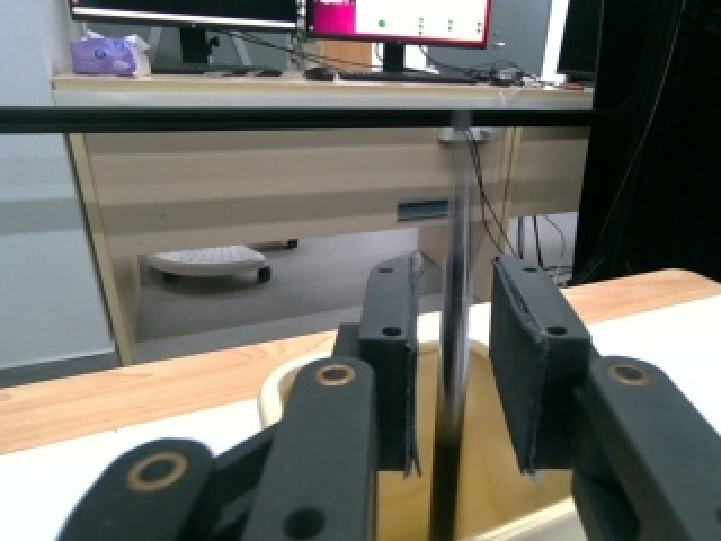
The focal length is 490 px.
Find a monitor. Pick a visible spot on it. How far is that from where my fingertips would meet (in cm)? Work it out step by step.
Where the fingertips would meet: at (446, 302), depth ≈ 11.4 cm
Monitor: at (397, 23), depth ≈ 160.6 cm
Ahead = object depth - fingertip depth = 160.6 - 11.4 = 149.2 cm
Right of the fingertips ≈ -3.2 cm
Down from the fingertips ≈ -82.1 cm
Total distance = √(ahead² + right² + down²) = √(149.2² + (-3.2)² + (-82.1)²) = 170.3 cm
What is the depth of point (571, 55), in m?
2.177
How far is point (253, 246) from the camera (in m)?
2.103
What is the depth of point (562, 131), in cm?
158.9
